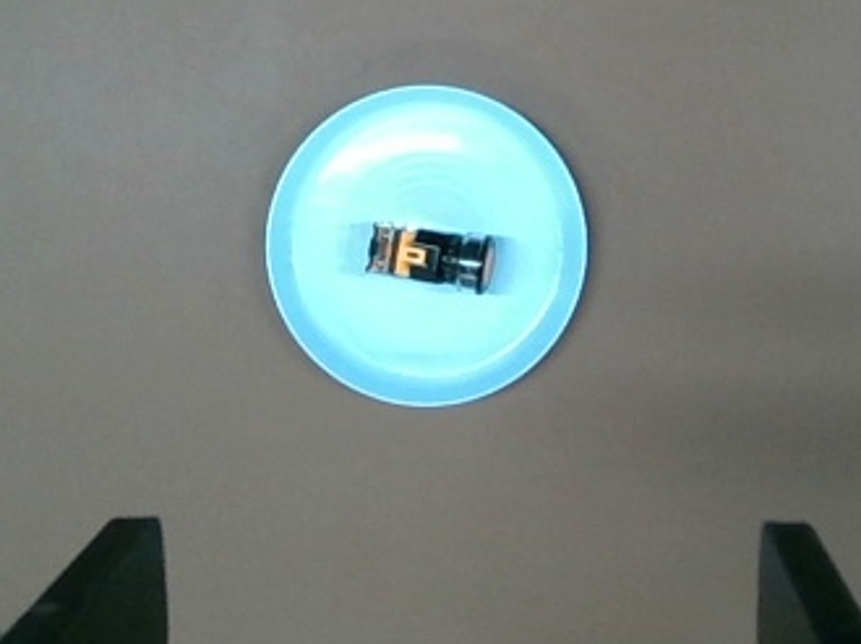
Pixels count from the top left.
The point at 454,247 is 3.2 centimetres above the work surface.
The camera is 60.2 centimetres above the work surface.
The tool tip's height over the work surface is 43.8 centimetres.
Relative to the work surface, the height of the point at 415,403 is 1.9 centimetres.
